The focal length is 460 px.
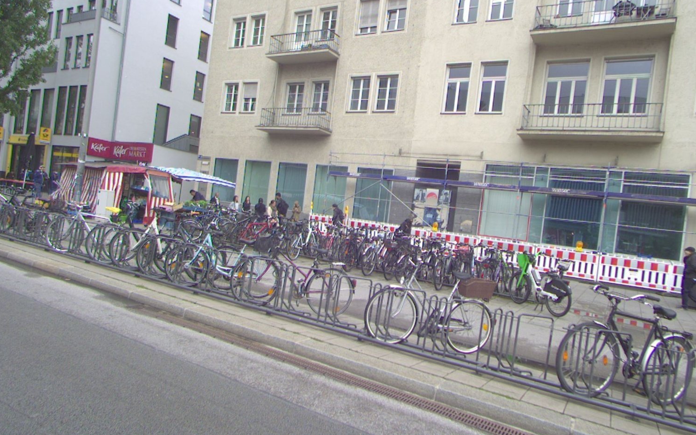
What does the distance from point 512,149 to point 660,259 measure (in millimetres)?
6749

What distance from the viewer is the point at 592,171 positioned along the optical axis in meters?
17.5

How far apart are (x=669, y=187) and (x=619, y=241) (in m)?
2.44

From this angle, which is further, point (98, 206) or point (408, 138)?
point (408, 138)

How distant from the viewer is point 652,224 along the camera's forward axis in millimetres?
16149

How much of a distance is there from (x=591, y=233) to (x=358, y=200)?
1085 cm

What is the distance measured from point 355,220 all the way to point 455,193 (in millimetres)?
4867

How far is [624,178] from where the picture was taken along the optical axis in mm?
16789

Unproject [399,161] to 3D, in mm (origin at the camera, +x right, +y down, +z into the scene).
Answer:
(2498, -2602, 22031)

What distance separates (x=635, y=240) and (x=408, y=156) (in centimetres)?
996

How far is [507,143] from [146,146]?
24.2m

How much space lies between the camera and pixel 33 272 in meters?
7.76

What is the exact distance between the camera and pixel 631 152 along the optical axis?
1687 cm

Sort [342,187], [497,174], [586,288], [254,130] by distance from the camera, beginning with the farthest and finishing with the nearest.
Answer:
[254,130], [342,187], [497,174], [586,288]

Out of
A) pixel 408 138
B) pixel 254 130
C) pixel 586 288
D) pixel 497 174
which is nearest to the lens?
pixel 586 288

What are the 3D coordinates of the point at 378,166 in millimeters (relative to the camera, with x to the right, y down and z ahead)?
(1536, -2449, 22616)

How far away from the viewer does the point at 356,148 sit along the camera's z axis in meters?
23.4

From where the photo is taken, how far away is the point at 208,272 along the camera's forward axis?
714cm

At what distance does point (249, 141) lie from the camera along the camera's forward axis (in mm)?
27414

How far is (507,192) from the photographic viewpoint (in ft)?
65.6

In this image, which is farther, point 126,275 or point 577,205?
point 577,205

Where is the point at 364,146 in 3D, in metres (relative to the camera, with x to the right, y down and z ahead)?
(0.84, -3.44, 23.11)

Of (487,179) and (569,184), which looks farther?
(487,179)
